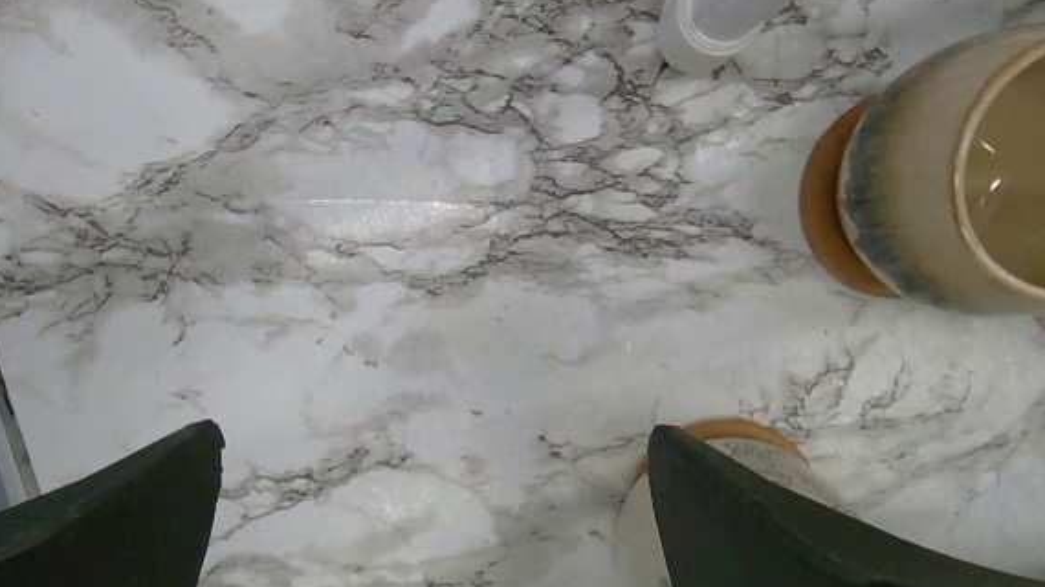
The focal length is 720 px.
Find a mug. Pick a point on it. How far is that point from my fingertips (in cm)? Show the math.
Where the fingertips would meet: at (433, 441), depth ≈ 14.9 cm
Mug: at (923, 204), depth ≈ 23.5 cm
Ahead = object depth - fingertip depth = 23.5 - 14.9 = 8.6 cm
Right of the fingertips ≈ 15.7 cm
Down from the fingertips ≈ -6.7 cm
Total distance = sqrt(ahead^2 + right^2 + down^2) = sqrt(8.6^2 + 15.7^2 + (-6.7)^2) = 19.1 cm
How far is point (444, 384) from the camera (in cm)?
33.7
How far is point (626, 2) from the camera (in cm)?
30.8
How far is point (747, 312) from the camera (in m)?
0.327
